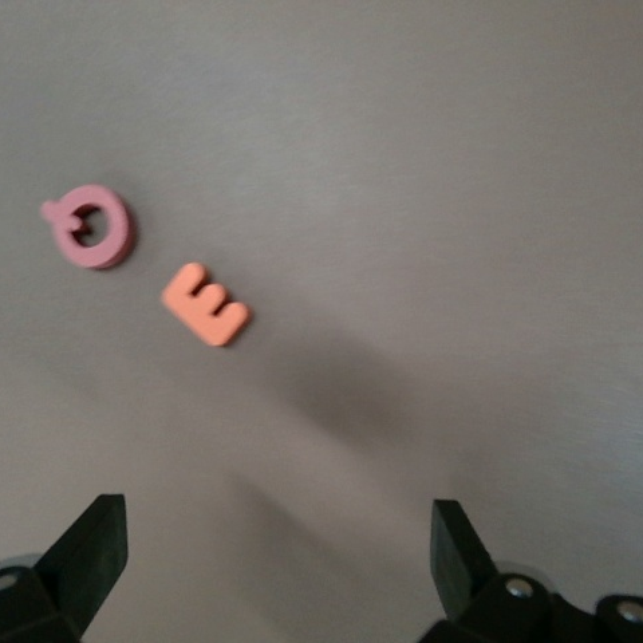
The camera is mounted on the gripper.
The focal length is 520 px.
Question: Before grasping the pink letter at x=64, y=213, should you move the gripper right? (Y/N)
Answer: N

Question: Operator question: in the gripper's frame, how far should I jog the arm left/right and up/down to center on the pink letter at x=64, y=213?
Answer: 9.2 centimeters to the left, 10.4 centimeters up

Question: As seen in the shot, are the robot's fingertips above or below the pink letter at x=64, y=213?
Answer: below

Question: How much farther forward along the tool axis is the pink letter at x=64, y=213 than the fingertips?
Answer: 5.9 centimeters

